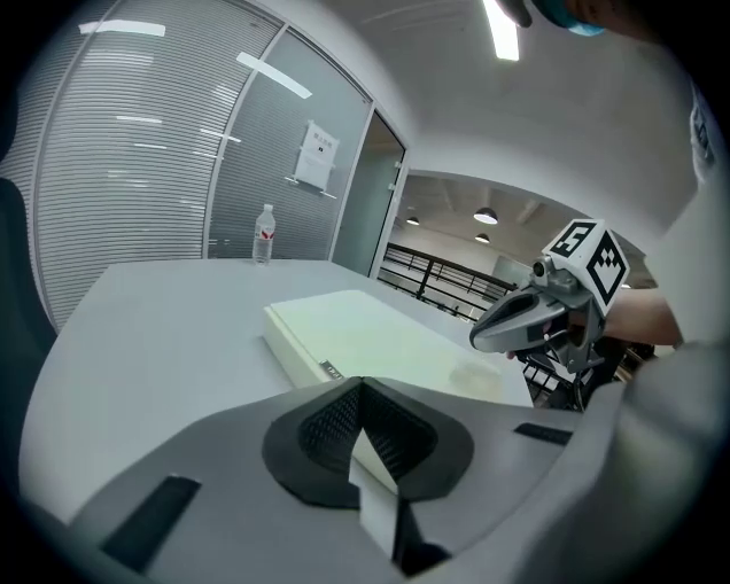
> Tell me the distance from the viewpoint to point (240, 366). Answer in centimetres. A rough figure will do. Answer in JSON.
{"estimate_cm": 19}
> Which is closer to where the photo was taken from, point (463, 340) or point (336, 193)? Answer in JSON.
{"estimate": "point (463, 340)"}
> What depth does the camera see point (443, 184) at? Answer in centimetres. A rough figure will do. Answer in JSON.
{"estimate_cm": 363}
